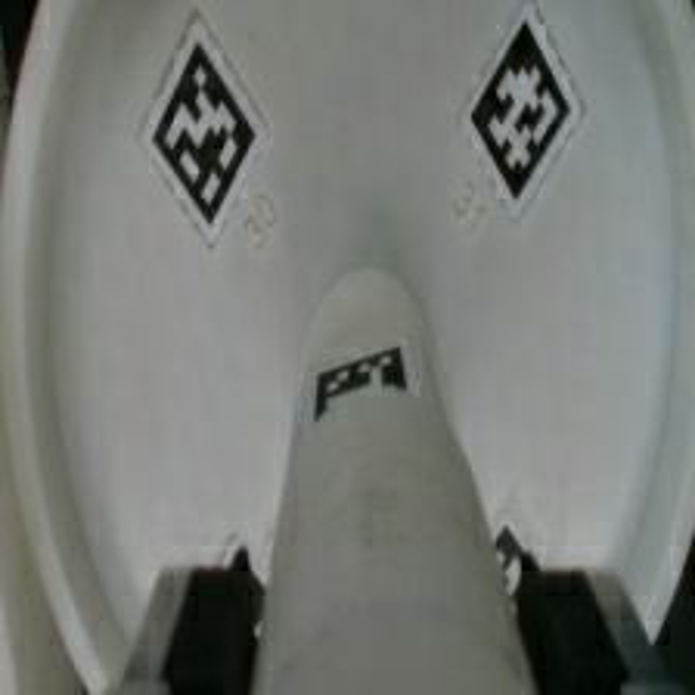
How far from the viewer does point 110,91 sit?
0.13m

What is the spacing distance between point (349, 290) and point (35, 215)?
0.08 metres

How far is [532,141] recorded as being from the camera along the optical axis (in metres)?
0.14

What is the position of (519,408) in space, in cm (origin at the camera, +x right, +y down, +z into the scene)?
(5.2, 1.2, 15.1)

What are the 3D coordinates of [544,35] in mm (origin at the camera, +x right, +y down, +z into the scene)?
(52, -46, 132)

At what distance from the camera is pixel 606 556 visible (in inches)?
6.36

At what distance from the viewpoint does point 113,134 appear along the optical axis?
0.428ft

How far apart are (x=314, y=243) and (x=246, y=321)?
0.02m

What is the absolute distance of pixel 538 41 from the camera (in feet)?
0.43

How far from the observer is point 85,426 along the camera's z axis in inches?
5.72

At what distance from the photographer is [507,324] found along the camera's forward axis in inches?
5.77

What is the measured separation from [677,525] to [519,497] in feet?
0.15

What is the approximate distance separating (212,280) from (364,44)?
0.06m

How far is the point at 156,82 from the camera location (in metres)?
0.13

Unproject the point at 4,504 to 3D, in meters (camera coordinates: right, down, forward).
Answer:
(-0.096, 0.025, 0.135)

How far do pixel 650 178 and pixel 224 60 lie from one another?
0.12 meters

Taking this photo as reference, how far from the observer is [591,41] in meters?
0.13

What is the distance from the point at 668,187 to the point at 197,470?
0.15m

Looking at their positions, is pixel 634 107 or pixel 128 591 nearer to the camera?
pixel 634 107

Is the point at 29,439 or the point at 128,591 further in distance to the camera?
the point at 128,591
